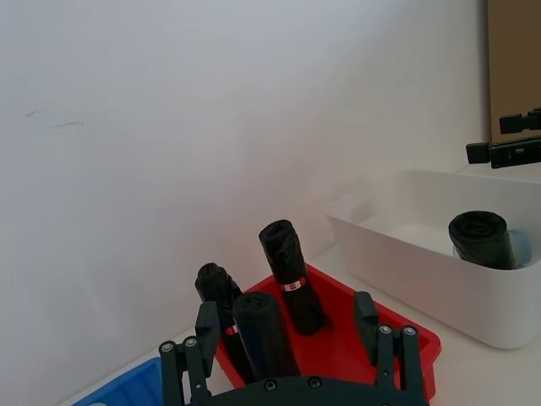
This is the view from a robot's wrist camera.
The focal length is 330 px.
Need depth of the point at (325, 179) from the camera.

Roughly 62.0 cm.

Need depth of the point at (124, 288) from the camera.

Roughly 47.9 cm.

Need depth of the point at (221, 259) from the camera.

Roughly 54.7 cm.

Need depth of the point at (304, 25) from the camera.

Roughly 54.4 cm.

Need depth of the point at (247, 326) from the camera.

Roughly 27.5 cm.

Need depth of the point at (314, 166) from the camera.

Roughly 60.3 cm.

